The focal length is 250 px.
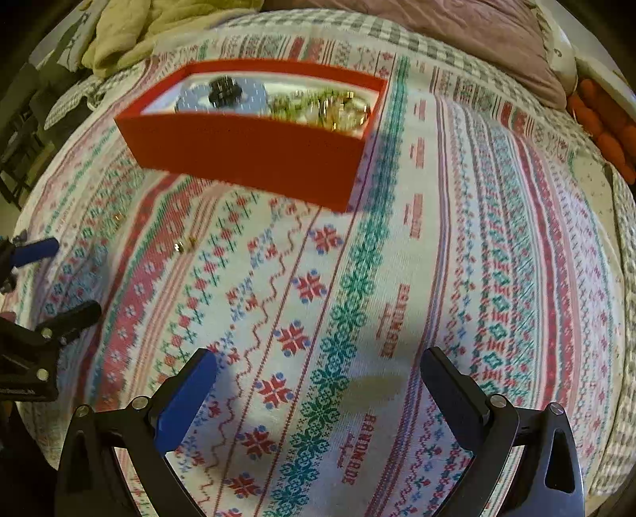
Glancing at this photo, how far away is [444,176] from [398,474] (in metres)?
0.20

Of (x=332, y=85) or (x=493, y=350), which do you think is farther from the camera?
(x=332, y=85)

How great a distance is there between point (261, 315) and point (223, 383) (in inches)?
1.58

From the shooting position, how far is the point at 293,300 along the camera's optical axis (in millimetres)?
124

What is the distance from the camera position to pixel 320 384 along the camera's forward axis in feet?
0.36

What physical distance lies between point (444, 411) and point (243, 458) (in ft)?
0.31

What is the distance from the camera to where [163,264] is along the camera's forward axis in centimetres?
12.5

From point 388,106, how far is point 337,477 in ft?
0.94

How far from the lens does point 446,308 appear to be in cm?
12.3

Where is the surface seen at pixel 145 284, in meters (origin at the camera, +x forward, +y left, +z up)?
(0.120, 0.104, -0.003)

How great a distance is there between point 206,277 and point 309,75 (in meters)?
0.16

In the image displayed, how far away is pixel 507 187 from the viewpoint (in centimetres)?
16.2

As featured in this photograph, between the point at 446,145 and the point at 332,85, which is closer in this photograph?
the point at 332,85

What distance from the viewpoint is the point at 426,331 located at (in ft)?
0.39

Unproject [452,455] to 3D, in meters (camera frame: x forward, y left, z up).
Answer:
(0.093, -0.072, -0.096)

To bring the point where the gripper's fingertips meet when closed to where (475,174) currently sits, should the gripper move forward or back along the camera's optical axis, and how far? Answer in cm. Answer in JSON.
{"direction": "forward", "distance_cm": 3.2}

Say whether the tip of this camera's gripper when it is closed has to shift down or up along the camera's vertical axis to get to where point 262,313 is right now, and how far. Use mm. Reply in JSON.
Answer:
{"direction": "up", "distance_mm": 19}

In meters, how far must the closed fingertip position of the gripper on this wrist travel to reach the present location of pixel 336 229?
0.07

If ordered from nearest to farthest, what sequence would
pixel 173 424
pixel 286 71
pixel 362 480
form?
pixel 173 424
pixel 362 480
pixel 286 71

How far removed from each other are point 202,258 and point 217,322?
38 mm

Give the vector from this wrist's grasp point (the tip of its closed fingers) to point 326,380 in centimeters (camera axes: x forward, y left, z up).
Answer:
(-1.8, -0.3, -1.2)

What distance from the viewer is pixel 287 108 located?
0.13m

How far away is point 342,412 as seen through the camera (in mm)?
106

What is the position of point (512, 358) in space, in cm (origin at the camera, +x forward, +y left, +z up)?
(11.2, -12.1, -4.9)

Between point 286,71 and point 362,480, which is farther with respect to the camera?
point 286,71

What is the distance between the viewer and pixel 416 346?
4.62 inches

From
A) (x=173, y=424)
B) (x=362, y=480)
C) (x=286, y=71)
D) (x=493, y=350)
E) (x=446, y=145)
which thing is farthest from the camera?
(x=446, y=145)
